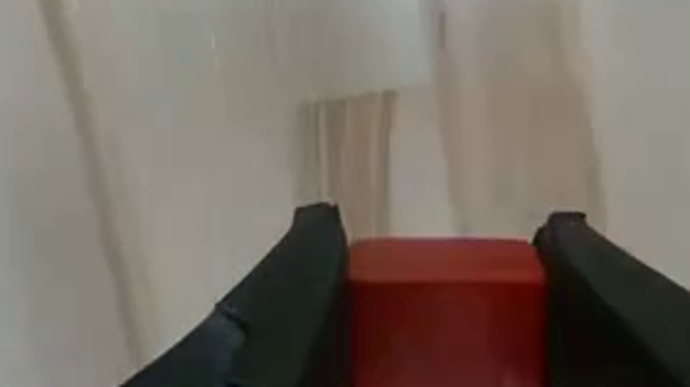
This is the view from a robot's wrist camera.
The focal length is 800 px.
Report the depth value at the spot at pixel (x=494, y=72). 0.222 m
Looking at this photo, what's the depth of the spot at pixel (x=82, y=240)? 0.237 m
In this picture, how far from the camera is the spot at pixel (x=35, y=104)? 0.227 m
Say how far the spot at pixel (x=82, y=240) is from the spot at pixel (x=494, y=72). 0.128 m
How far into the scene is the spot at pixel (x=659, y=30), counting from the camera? 0.218 m
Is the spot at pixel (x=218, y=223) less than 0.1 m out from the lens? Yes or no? no
